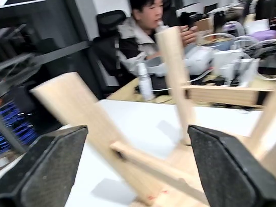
### The surface at (50, 169) or the low crossbar seen at (152, 166), farther from camera?
the low crossbar seen at (152, 166)

### The surface at (121, 135) or the surface at (119, 39), farther from camera?
the surface at (119, 39)

### The surface at (100, 112) or the surface at (73, 177), farther from camera?
the surface at (100, 112)

### The surface at (84, 98) or the surface at (121, 64), farther from camera?
the surface at (121, 64)

